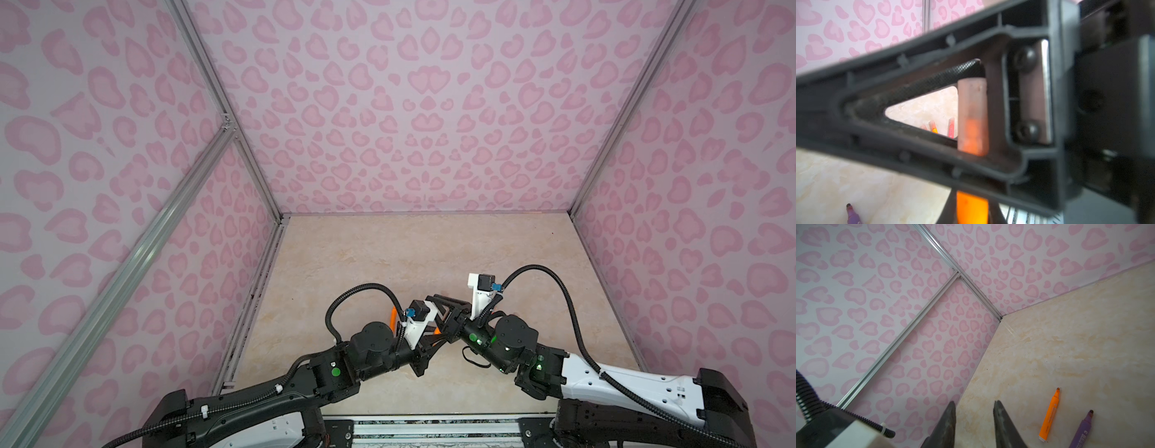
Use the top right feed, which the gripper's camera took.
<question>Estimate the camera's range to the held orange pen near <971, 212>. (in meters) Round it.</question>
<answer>approximately 0.06 meters</answer>
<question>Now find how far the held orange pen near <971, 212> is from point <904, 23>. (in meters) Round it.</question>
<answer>approximately 0.80 meters</answer>
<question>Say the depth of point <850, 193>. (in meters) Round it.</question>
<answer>approximately 0.25 meters</answer>
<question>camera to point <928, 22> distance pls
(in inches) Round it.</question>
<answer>approximately 28 inches</answer>
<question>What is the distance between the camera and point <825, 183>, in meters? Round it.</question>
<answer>approximately 0.25 meters</answer>
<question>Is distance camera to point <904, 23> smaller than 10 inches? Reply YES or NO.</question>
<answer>NO</answer>
